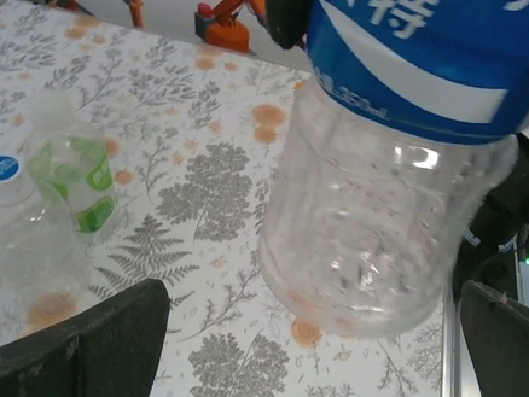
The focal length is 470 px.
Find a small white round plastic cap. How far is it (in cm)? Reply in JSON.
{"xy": [51, 111], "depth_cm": 38.4}
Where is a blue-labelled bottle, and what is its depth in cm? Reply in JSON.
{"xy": [442, 41], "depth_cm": 8.5}
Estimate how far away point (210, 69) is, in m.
0.693
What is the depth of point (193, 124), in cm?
61.5
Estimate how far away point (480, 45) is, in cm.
8.5
